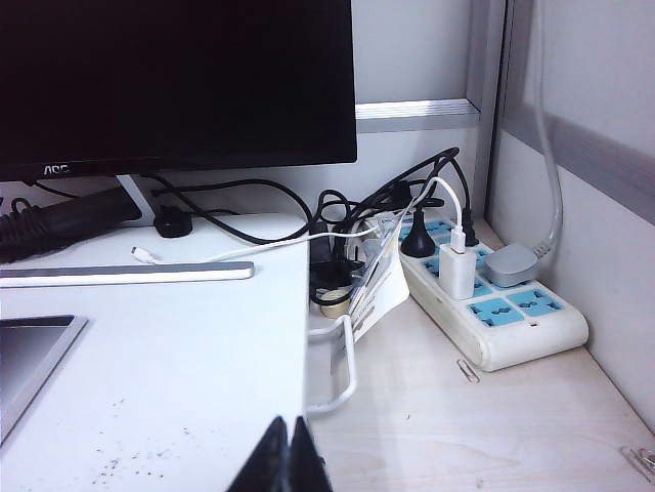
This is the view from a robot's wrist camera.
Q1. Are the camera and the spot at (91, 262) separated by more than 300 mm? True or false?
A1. true

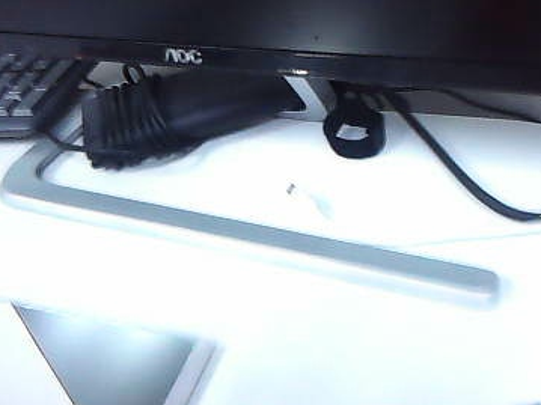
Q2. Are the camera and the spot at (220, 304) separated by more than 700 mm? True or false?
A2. false

